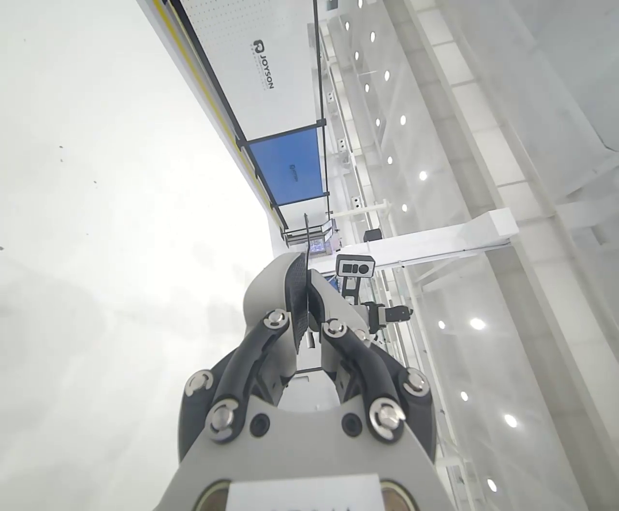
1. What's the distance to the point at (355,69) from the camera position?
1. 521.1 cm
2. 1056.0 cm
1. 521.1 cm
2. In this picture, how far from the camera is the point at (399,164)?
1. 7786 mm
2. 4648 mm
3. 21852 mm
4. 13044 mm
2. 4648 mm
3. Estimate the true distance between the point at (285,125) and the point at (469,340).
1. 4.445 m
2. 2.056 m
1. 4.445 m
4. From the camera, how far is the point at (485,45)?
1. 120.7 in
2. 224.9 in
1. 120.7 in
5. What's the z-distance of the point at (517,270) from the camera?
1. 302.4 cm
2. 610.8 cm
1. 302.4 cm
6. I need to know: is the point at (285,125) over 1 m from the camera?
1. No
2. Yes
2. Yes
